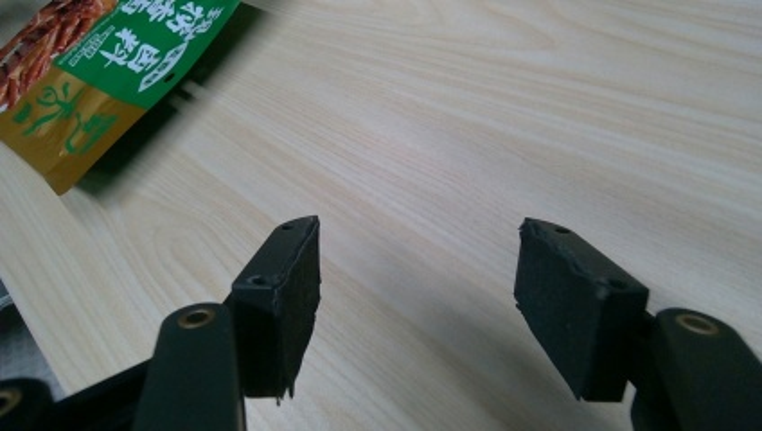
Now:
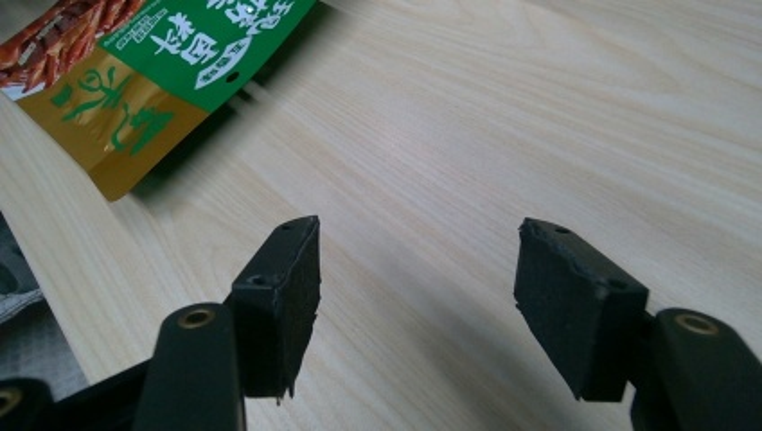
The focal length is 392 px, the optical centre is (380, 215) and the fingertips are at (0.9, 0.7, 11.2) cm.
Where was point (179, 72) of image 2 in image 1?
[126, 80]
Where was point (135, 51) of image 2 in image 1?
[87, 66]
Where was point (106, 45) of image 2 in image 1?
[61, 64]
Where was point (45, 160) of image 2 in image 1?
[8, 172]
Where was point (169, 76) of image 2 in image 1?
[117, 84]
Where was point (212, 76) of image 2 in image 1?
[153, 79]
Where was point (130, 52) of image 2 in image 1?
[82, 68]
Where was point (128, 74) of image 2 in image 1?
[81, 87]
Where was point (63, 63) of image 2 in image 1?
[23, 84]
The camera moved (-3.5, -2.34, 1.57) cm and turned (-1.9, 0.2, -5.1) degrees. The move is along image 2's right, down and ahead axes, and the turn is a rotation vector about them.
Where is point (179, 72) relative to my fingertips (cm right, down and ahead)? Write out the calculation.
Same point in image 1: (126, 80)
Lens distortion: small
With the camera's turn undone = (126, 80) rotated by (1.9, -0.2, 5.1) degrees = (135, 42)
Parallax in x = 135 − 179 = -44 px
Pixels from centre = 135 − 380 = -245 px
Depth = (focal length × move right − pixels from centre × move ahead) ÷ parallax = (392 × (-3.5) − (-245) × 1.57) ÷ (-44) = (-1372 − (-384.65)) ÷ (-44) = -987.35 ÷ (-44) = 22.4 cm
Right of the camera = (x − centre x) × depth ÷ focal length = (179 − 380) × 22.4 ÷ 392 = -11.5 cm
Down from the camera = (y − centre y) × depth ÷ focal length = (72 − 215) × 22.4 ÷ 392 = -8.2 cm
Offset = (right, down, depth) − fingertips = (-11.5, -8.2, 22.4) − (0.9, 0.7, 11.2) = (-12.4, -8.9, 11.2) cm
If I closed now, would that point be between the fingertips? no
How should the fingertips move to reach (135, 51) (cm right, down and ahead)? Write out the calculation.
Same point in image 1: (87, 66)
Lens distortion: small
With the camera's turn undone = (87, 66) rotated by (1.9, -0.2, 5.1) degrees = (96, 24)
Parallax in x = 96 − 135 = -39 px
Pixels from centre = 96 − 380 = -284 px
Depth = (focal length × move right − pixels from centre × move ahead) ÷ parallax = (392 × (-3.5) − (-284) × 1.57) ÷ (-39) = (-1372 − (-445.88)) ÷ (-39) = -926.12 ÷ (-39) = 23.7 cm
Right of the camera ≈ -15.0 cm
Down from the camera ≈ -10.0 cm
Offset = (right, down, depth) − fingertips = (-15.0, -10.0, 23.7) − (0.9, 0.7, 11.2) = (-15.9, -10.7, 12.5) cm
If I closed now, would that point be between the fingertips? no
